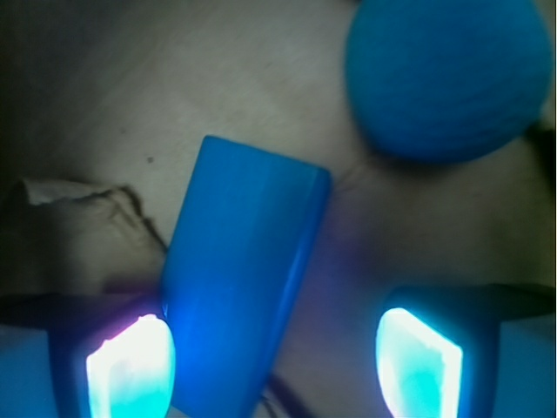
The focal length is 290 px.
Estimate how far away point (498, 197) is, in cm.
7.8
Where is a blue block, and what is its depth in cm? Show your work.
Position in the image: (252, 212)
Opposite edges: (166, 264), (293, 304)
Apparent size = √((293 - 166)² + (304 - 264)²) = 133 px
Actual size ≈ 3.6 cm
Distance = focal length · actual size / apparent size = 290 · 3.6 / 133 = 7.8 cm
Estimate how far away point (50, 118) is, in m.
0.077
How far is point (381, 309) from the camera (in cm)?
7.9
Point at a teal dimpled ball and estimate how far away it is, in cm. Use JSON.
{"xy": [449, 76], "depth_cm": 4.8}
